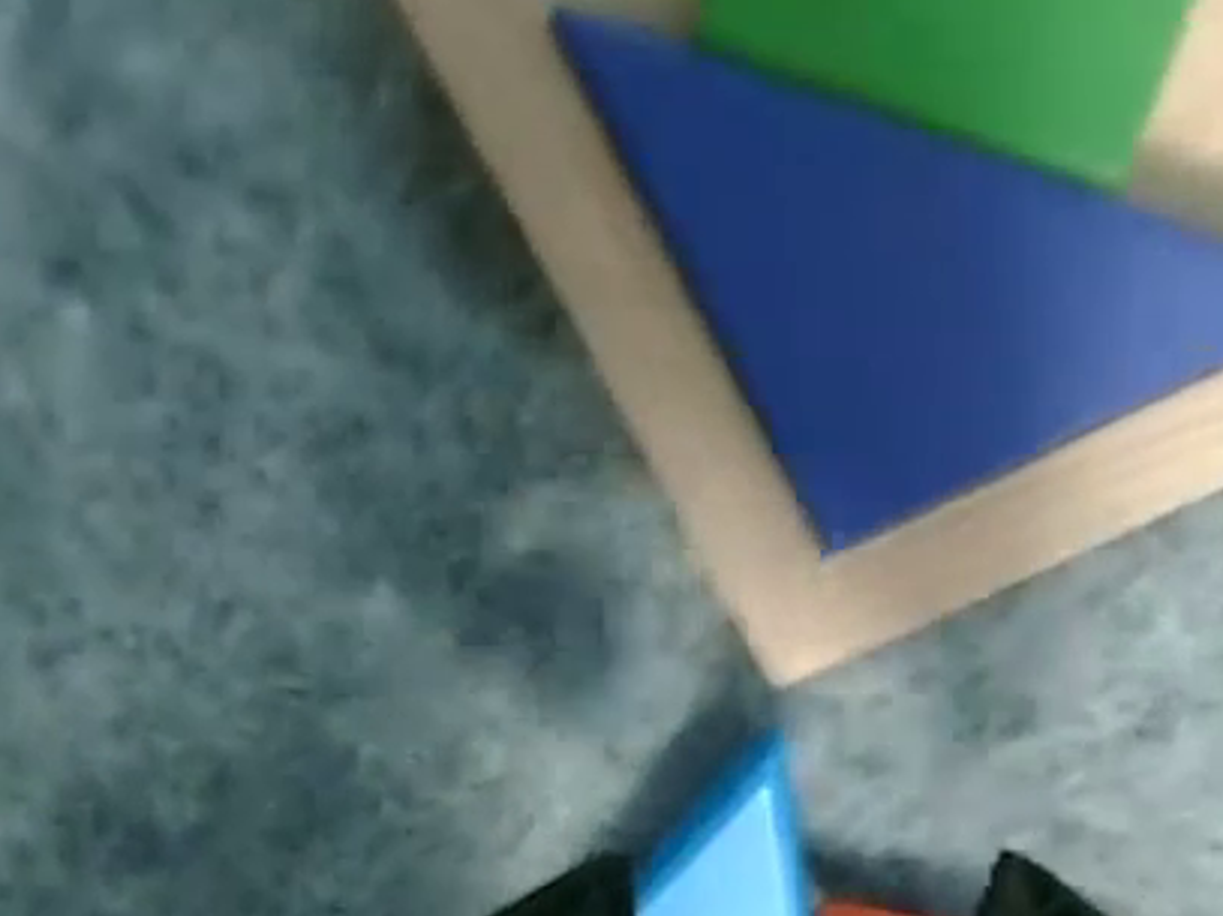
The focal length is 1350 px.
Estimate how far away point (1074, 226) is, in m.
0.107
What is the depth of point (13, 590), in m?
0.129
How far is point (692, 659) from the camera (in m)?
0.131
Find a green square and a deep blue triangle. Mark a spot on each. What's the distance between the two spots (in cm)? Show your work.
Green square: at (1017, 37), depth ≈ 10.1 cm
Deep blue triangle: at (930, 307), depth ≈ 11.0 cm
Offset in the image plane ≈ 1.9 cm
Depth offset = 11.0 − 10.1 = 0.9 cm
Straight-line distance = √(offset in the image plane² + depth offset²) = √(1.9² + 0.9²) = 2.1 cm
